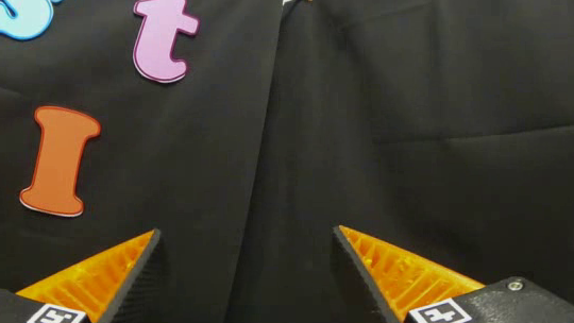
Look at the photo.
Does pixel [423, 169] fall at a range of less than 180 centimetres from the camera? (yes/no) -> yes
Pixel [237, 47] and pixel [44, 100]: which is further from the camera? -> pixel [237, 47]
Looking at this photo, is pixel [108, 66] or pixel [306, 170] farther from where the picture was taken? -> pixel [306, 170]
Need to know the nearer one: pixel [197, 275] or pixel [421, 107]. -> pixel [421, 107]
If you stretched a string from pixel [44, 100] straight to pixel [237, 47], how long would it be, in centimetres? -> 57.6
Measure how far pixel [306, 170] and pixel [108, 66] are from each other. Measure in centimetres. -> 62.0
